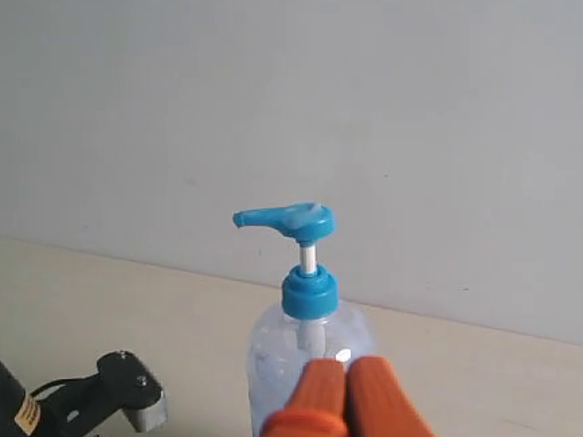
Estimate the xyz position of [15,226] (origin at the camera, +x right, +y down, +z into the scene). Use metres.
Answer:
(-0.387, 0.012, 0.970)

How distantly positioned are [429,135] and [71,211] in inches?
19.85

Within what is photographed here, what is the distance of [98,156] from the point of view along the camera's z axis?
2.763 feet

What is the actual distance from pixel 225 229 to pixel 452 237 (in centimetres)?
27.9

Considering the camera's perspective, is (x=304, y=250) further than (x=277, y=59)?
No

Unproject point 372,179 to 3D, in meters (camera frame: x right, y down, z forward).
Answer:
(0.087, -0.042, 0.700)

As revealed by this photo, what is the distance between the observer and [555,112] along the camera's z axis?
589 millimetres

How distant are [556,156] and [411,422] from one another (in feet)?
1.878

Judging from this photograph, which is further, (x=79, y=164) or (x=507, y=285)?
(x=79, y=164)

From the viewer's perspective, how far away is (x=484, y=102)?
61.3 cm

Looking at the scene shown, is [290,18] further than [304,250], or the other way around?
[290,18]

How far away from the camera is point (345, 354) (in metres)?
0.417

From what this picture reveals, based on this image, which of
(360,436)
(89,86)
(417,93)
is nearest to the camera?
(360,436)

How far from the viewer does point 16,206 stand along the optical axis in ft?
3.107

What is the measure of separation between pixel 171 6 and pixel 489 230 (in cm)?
40.3

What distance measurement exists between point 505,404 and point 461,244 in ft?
0.553

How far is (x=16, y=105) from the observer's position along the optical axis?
2.809 feet

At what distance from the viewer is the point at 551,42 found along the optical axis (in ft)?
1.849

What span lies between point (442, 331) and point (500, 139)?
9.01 inches

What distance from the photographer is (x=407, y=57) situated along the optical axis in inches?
24.52

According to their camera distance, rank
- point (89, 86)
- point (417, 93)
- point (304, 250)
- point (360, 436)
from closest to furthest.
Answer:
point (360, 436)
point (304, 250)
point (417, 93)
point (89, 86)

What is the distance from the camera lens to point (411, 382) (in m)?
0.651

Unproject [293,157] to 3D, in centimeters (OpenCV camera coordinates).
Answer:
(0.2, -6.6, 72.8)
